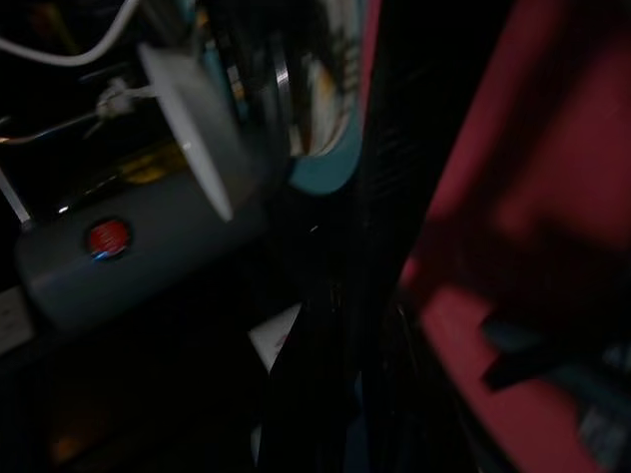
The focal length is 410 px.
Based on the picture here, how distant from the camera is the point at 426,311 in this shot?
16.5 centimetres

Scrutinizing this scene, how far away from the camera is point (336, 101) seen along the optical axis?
155 millimetres

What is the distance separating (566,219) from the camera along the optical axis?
9.3 centimetres

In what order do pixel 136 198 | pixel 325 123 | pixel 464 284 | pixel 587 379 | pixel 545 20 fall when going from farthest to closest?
pixel 136 198 > pixel 325 123 > pixel 464 284 > pixel 587 379 > pixel 545 20

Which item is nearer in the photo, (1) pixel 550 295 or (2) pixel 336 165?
(1) pixel 550 295

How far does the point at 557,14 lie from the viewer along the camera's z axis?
0.243ft

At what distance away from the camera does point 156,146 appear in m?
0.549

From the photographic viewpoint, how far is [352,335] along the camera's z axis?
77 mm

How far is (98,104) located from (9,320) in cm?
32.5

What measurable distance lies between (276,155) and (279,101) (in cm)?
3.5

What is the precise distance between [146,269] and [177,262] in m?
0.031

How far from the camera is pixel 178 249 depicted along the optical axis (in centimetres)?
41.6

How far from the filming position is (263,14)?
0.163 meters

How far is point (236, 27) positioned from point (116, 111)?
0.500 metres

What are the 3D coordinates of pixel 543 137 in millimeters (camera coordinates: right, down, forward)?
(51, -22, 89)

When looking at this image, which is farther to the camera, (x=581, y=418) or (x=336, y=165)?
(x=336, y=165)

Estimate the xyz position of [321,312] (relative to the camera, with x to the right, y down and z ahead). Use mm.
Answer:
(1, 16, 85)

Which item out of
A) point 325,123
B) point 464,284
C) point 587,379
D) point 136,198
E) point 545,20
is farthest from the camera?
point 136,198

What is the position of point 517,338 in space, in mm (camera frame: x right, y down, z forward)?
(62, 31, 123)

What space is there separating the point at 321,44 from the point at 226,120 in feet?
0.533

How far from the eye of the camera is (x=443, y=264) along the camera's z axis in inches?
5.63

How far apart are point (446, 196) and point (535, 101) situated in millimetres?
43
